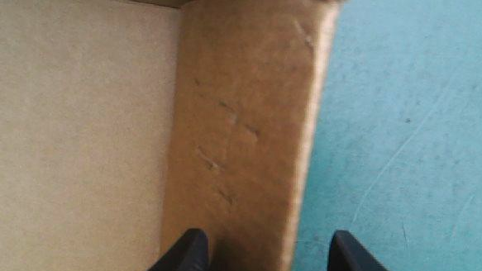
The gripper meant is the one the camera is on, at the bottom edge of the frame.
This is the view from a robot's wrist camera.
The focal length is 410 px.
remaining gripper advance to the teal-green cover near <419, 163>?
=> 7.5 centimetres.
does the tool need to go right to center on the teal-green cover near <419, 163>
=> Yes.
